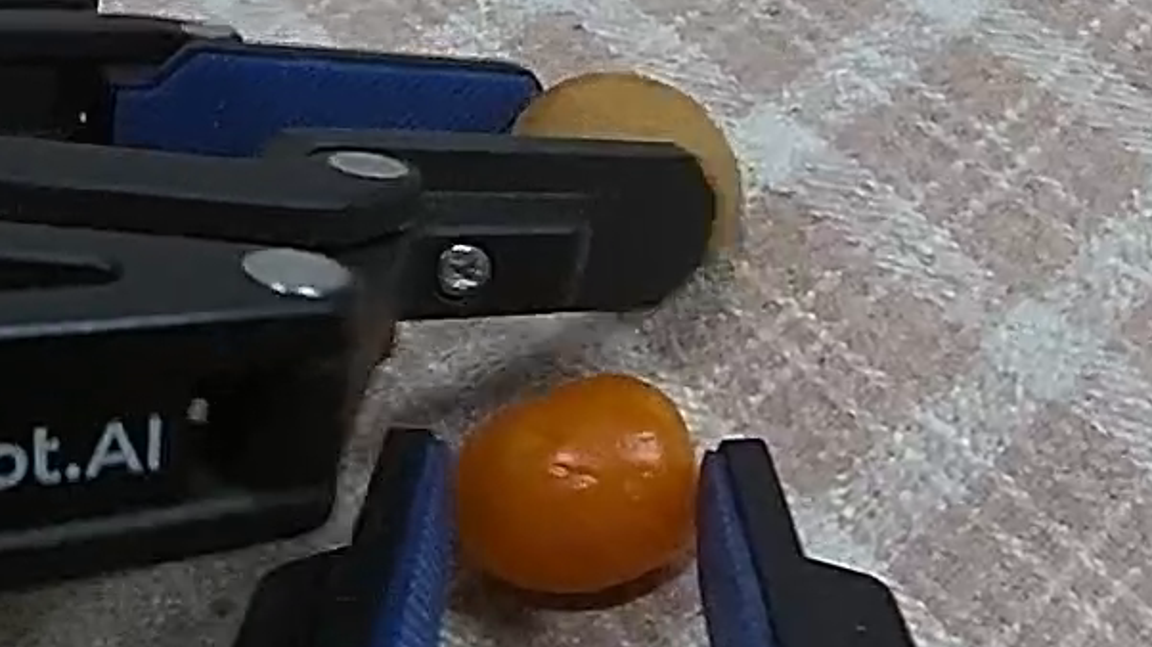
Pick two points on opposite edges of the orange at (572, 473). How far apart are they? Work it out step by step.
Actual span ≈ 2.3 cm
Opposite edges: (556, 389), (597, 594)
Span in pixels = sqrt((597 - 556)^2 + (594 - 389)^2) = 209 px
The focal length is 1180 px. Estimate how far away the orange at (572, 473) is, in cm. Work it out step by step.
Distance = focal length * actual span / span in pixels = 1180 * 2.3 / 209 = 13.0 cm
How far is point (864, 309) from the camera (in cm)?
14.5
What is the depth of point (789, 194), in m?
0.158
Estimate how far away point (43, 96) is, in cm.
13.4
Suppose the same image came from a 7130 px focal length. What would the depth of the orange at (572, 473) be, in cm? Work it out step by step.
Distance = focal length * actual span / span in pixels = 7130 * 2.3 / 209 = 78.5 cm
